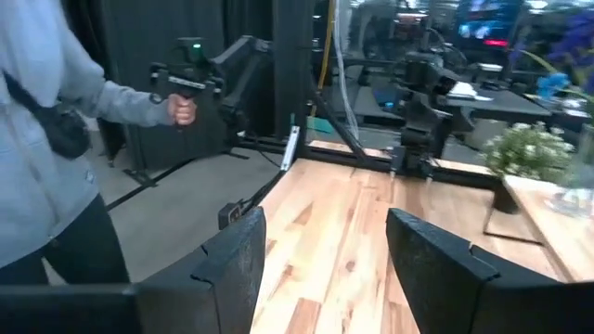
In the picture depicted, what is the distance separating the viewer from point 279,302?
1.568 feet

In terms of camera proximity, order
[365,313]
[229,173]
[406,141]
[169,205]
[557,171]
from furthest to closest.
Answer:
1. [229,173]
2. [169,205]
3. [406,141]
4. [557,171]
5. [365,313]

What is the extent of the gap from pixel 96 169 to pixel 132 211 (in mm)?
894

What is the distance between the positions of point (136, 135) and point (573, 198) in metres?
2.675

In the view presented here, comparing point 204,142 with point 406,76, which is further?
point 204,142

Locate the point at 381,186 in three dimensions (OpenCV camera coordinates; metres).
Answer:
(0.226, 0.053, 0.857)

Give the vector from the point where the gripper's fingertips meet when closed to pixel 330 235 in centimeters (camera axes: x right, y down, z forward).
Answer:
(5.0, 12.7, 53.4)

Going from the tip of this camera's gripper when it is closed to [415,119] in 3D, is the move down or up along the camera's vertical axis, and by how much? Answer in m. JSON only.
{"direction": "up", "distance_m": 0.115}

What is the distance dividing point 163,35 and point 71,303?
2.670 meters

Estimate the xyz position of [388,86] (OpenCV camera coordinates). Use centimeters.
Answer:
(50.1, -47.1, 175.3)

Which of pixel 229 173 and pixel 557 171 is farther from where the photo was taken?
pixel 229 173

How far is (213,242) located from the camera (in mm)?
76

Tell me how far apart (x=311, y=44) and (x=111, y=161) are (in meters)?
2.652

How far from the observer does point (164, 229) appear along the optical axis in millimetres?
1972

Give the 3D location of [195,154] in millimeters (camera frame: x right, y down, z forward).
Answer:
(-1031, -123, 2880)

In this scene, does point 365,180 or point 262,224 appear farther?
point 365,180

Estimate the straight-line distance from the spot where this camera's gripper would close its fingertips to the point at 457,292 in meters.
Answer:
0.050

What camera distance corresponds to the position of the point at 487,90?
1523 millimetres

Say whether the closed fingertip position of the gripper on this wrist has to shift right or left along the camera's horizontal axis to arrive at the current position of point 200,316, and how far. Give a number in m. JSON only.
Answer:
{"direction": "left", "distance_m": 0.028}

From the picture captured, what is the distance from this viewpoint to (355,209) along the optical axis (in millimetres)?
739

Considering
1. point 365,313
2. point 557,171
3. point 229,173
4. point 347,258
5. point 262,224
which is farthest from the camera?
point 229,173

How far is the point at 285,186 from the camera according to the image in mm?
823

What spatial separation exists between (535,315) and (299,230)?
615 mm

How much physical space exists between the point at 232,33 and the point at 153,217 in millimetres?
1779

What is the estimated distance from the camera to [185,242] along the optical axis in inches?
73.67

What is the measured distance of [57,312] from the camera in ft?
0.115

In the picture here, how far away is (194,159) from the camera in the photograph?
2.904m
